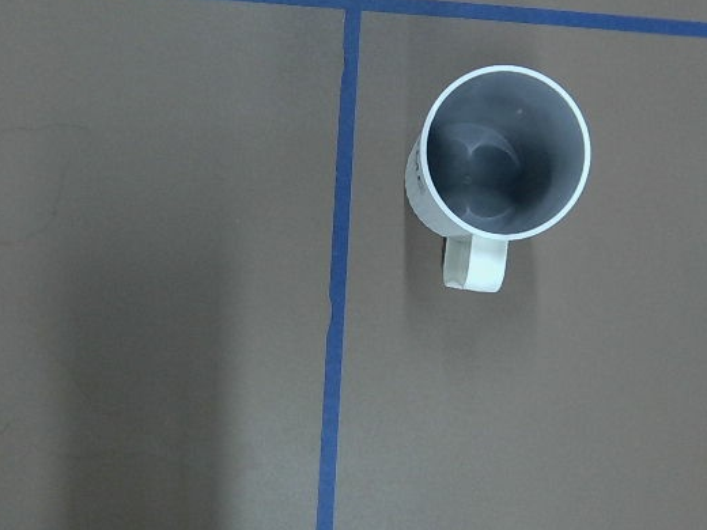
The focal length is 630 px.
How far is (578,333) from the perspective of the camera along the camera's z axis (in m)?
0.39

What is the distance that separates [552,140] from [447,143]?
74 millimetres

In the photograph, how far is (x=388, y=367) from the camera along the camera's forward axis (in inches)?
15.15

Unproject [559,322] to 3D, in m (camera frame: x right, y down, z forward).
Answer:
(0.129, 0.036, 0.387)

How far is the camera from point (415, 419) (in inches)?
15.15

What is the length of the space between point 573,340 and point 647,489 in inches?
4.13

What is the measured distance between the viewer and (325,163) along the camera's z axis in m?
0.38

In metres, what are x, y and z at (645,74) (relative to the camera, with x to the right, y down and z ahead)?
(0.186, -0.122, 0.390)

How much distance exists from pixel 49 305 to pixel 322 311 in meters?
0.16

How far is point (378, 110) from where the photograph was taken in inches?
15.18

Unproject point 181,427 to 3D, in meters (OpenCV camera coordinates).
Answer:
(-0.102, 0.096, 0.381)

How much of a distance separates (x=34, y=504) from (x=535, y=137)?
0.36 m

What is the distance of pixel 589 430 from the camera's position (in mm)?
387

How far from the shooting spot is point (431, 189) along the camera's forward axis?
292 millimetres

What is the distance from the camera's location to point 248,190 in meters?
0.38

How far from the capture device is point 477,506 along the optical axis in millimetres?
385

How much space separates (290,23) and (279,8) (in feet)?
0.04

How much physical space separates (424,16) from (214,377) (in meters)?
0.26
